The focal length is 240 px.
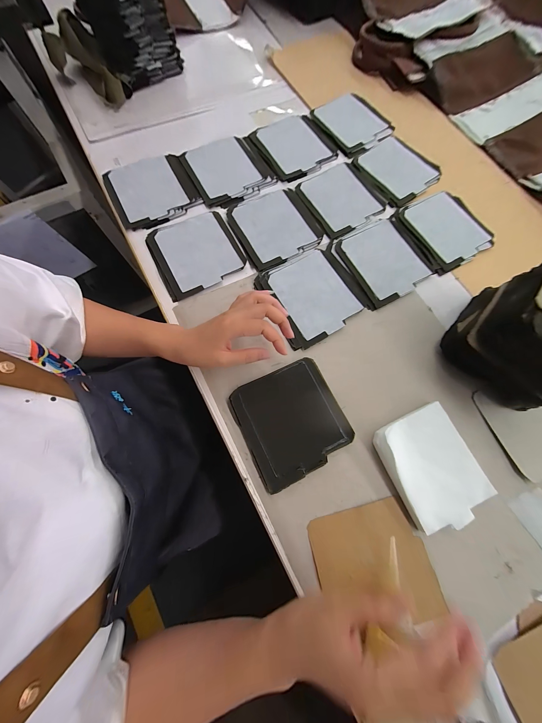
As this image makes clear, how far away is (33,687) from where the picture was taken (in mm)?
150

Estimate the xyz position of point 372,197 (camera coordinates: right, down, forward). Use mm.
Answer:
(188, -302, 439)

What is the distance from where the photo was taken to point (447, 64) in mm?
511

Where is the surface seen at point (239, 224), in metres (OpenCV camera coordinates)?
(-0.055, -0.239, 0.417)

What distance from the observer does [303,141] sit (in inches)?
18.24

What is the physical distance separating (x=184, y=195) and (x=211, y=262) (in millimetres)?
144

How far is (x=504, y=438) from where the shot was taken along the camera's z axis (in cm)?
32.5

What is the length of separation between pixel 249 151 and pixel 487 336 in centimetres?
50.7

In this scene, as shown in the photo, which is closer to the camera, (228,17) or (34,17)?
(34,17)

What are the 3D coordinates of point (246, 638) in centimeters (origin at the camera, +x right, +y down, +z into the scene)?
(-2.3, 25.9, 22.4)

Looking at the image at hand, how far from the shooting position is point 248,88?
528mm

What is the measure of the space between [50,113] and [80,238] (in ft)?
0.829

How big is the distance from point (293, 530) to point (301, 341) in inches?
9.69

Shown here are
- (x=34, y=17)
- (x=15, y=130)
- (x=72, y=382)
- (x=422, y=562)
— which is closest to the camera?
(x=72, y=382)

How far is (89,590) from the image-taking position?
0.196m

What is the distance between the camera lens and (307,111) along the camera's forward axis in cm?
49.5

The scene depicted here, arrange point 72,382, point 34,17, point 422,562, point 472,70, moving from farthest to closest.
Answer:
1. point 472,70
2. point 34,17
3. point 422,562
4. point 72,382

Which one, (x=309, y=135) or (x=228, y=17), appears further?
(x=228, y=17)

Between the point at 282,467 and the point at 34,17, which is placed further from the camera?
the point at 34,17

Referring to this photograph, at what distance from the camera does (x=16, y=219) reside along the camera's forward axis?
1.794 feet

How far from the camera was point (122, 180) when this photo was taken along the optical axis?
0.424m

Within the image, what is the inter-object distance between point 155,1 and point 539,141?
2.543 ft

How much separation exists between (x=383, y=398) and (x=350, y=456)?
0.098 m
